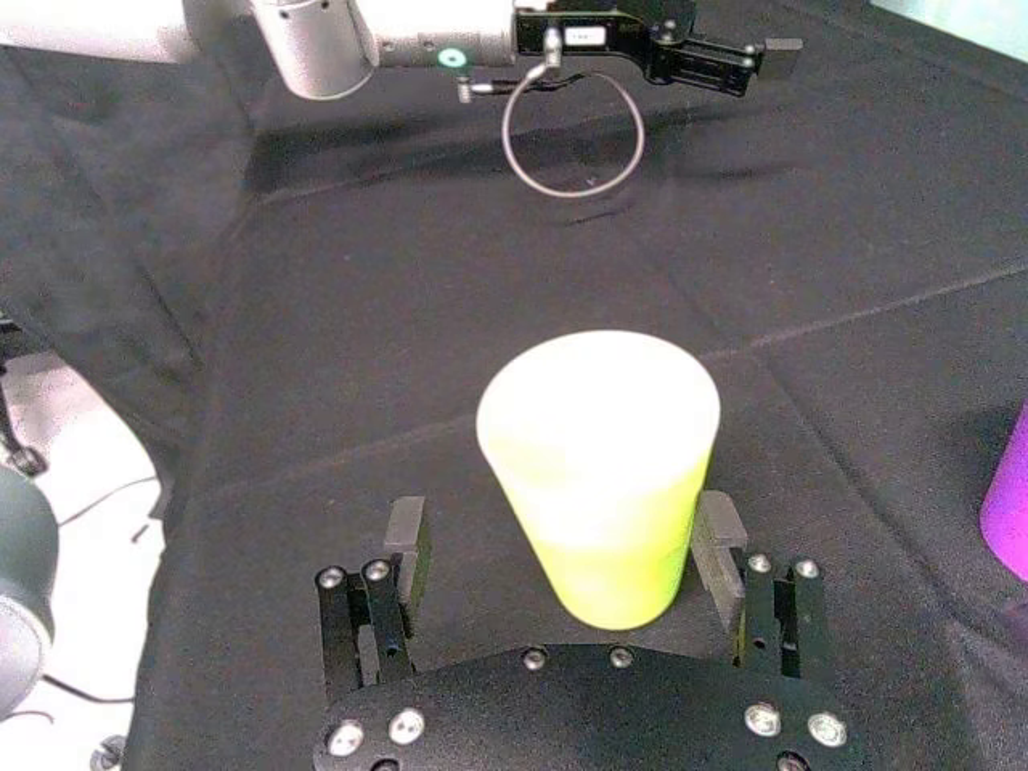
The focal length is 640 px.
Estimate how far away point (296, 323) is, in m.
0.353
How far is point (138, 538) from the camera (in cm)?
118.8
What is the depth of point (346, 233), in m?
0.416
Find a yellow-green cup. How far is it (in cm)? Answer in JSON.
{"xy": [598, 424], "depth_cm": 18.6}
